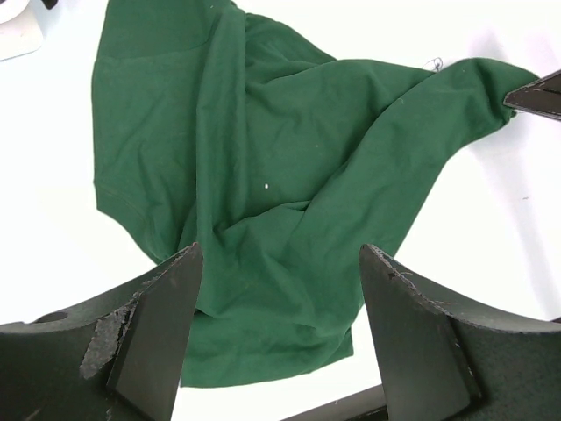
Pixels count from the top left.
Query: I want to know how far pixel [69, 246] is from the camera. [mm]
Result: Pixel [69, 246] sits about 375 mm away.
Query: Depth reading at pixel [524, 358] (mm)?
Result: Pixel [524, 358] sits about 50 mm away.
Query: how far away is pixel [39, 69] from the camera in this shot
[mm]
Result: Estimated at 389 mm.
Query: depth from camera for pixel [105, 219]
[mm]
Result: The depth is 383 mm.
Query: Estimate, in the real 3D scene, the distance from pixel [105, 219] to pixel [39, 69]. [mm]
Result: About 189 mm apart.
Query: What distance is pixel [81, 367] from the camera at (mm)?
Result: Somewhere near 62 mm.
